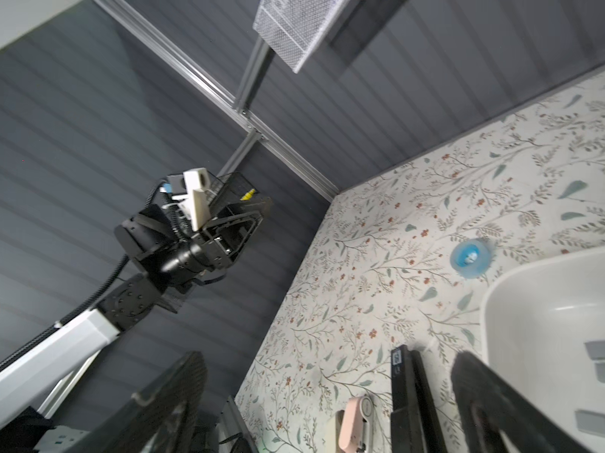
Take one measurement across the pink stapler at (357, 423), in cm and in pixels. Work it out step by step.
True size ~ 4.4 cm
Edges: (341, 423), (372, 424)
Apparent size = sqrt((372 - 341)**2 + (424 - 423)**2) = 31 px
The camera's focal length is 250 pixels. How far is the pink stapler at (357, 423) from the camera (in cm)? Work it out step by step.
Distance from the camera = focal length * true size / apparent size = 250 * 4.4 / 31 = 35.5 cm
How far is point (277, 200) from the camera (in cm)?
94.6
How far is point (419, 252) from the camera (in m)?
0.472
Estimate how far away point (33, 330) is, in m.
0.579
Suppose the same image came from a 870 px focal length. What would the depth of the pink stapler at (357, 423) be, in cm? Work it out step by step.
Distance from the camera = focal length * true size / apparent size = 870 * 4.4 / 31 = 123.5 cm
